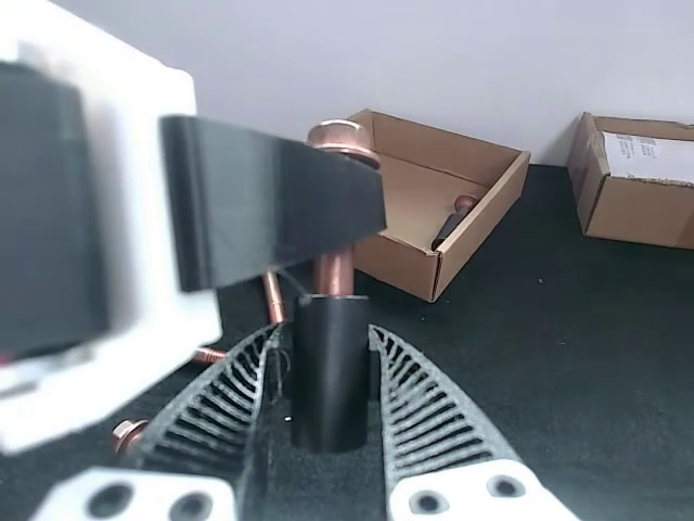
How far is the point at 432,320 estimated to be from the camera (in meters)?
0.296

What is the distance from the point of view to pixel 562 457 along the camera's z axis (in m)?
0.228

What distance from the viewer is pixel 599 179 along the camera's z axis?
1.096ft

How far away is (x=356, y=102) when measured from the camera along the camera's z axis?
452 millimetres

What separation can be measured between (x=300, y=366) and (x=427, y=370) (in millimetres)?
31

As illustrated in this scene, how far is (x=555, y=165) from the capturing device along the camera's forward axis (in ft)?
1.455

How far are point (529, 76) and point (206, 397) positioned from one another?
0.397m

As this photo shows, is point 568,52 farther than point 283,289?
Yes

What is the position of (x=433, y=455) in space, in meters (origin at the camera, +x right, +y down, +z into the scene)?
(0.016, 0.036, 0.087)

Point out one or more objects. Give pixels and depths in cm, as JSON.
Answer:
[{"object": "sleeve", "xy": [328, 384], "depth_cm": 11.8}]

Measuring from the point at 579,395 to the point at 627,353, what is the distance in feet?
0.147

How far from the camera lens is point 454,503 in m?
0.075

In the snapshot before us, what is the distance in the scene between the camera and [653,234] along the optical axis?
34.3 centimetres

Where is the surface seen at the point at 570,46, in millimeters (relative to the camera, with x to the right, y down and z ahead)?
(180, -162, 388)

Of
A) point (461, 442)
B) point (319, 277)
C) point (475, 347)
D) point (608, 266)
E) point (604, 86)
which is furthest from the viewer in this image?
point (604, 86)

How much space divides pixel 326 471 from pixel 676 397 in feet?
0.591

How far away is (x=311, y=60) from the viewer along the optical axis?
1.436ft

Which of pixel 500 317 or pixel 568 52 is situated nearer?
pixel 500 317
